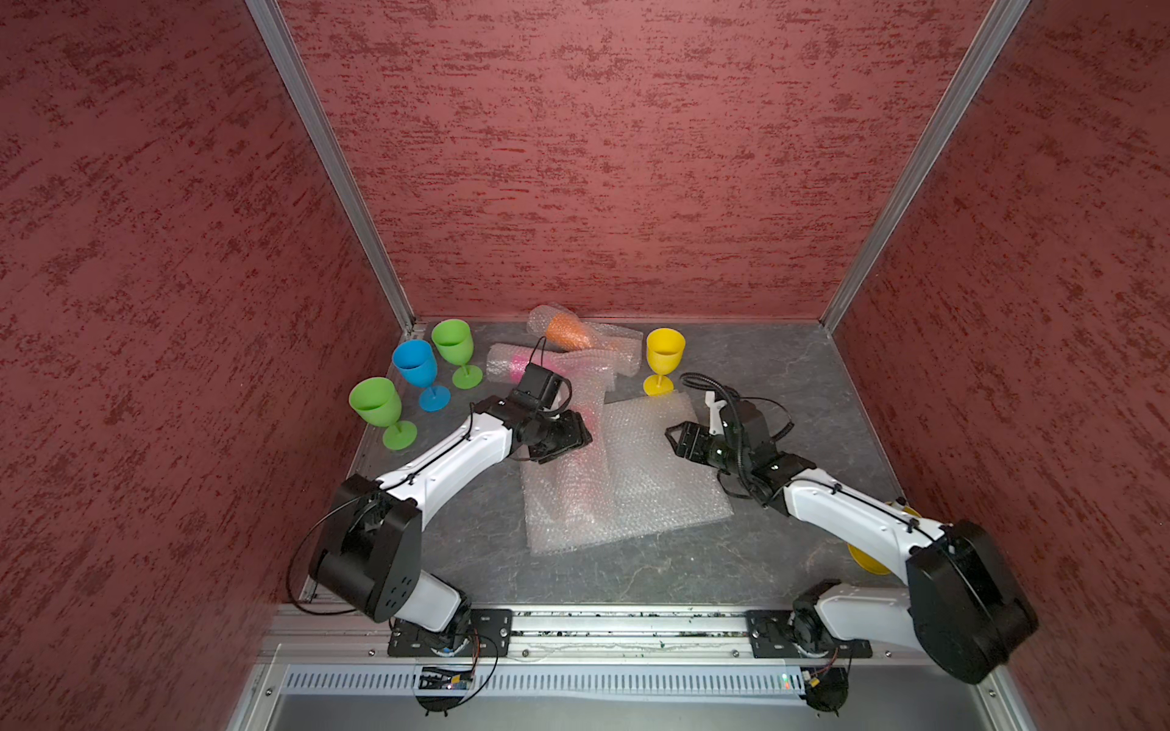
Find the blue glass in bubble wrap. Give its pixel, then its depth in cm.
(417, 359), 97.4 cm
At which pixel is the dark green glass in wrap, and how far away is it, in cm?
(453, 339), 102.8 cm
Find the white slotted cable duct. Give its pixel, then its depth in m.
(501, 680), 0.719 m
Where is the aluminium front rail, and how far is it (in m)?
(577, 633), 0.768 m
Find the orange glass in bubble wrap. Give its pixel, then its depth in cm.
(557, 325), 111.0 cm
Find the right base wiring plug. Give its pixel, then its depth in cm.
(822, 685), 72.2 cm
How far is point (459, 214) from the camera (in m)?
1.009
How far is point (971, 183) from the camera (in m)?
0.800
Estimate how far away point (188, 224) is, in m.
0.598
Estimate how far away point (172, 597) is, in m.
0.584
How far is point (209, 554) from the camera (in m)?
0.637
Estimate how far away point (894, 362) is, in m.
1.009
